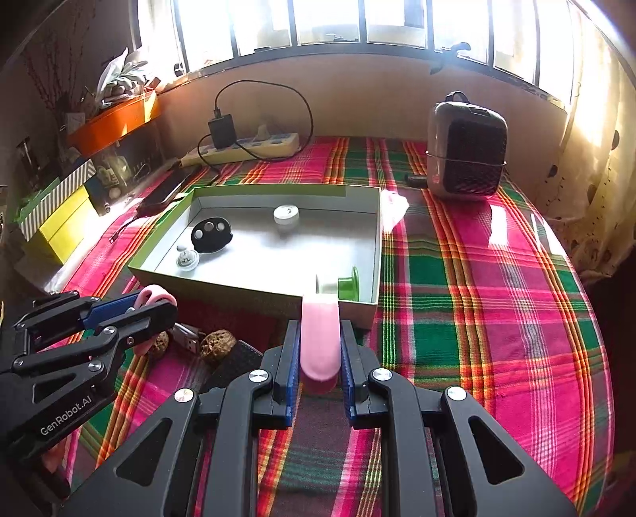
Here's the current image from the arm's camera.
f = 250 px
- distance camera to pixel x=484, y=329 (centimeters): 16.3
- closer to camera (pixel x=193, y=89 vs pixel x=179, y=348): pixel x=179, y=348
- depth of pixel x=192, y=280 (centimeters): 17.8
- pixel x=510, y=319 or pixel x=330, y=209 nearer camera: pixel x=510, y=319
- pixel x=473, y=120 observed depth (centimeters): 20.3
- real distance pixel x=192, y=280 to pixel x=473, y=120 (centimeters): 33.6
